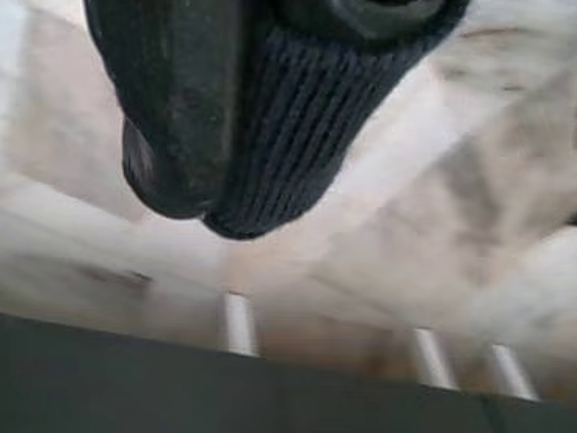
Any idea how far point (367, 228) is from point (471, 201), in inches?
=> 6.1
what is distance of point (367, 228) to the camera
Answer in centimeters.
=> 95.9
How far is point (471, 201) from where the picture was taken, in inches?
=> 37.8
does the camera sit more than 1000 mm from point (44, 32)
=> no
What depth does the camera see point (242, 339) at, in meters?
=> 0.932
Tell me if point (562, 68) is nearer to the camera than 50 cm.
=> no
